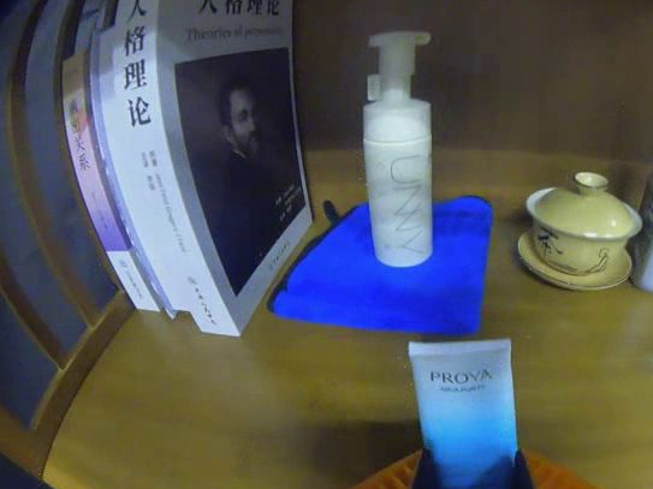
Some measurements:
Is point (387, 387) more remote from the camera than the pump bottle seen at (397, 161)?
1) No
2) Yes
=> 1) No
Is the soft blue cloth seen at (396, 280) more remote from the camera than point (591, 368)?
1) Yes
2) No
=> 1) Yes
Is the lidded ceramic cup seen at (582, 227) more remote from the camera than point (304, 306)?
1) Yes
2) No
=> 2) No
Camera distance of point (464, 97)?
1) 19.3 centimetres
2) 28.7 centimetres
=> 2) 28.7 centimetres
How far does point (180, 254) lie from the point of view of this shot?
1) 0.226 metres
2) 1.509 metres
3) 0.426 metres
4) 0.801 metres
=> 1) 0.226 metres
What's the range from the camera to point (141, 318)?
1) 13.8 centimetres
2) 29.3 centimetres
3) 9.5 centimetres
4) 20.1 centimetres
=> 2) 29.3 centimetres
